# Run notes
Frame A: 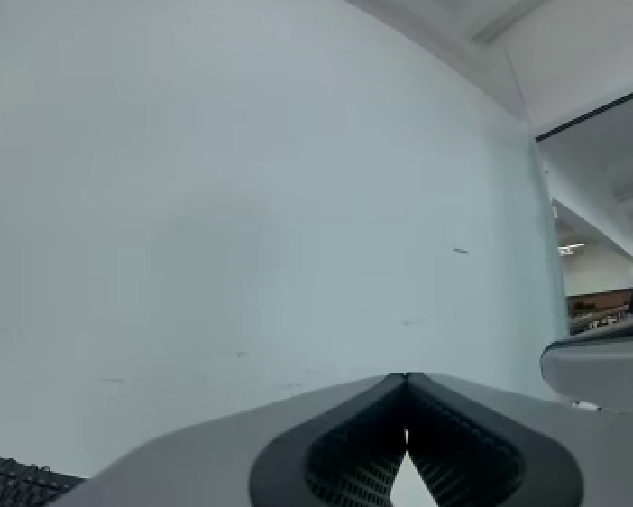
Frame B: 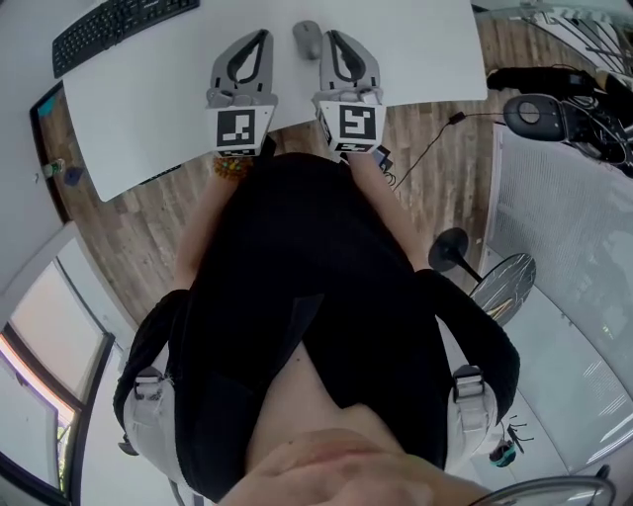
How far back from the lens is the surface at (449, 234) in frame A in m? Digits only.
0.971

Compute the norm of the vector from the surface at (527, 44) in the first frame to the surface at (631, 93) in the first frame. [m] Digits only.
1.162

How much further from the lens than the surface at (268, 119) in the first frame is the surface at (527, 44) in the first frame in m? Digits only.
0.901

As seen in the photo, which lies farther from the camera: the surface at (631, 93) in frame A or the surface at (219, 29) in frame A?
surface at (631, 93) in frame A

